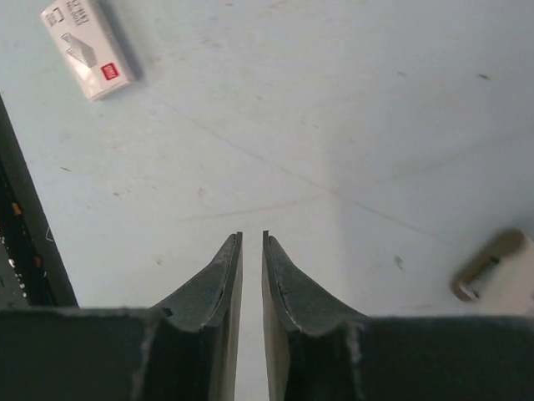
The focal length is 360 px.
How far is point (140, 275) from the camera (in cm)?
27.3
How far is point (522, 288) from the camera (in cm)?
24.5
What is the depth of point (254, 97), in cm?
23.9
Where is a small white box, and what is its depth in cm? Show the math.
Position in the image: (73, 18)
Edge pixels: (63, 56), (111, 32)
Apparent size = sqrt((111 - 63)**2 + (56 - 32)**2) = 54 px
True size ~ 3.2 cm
Distance from the camera = focal length * true size / apparent size = 360 * 3.2 / 54 = 21.3 cm
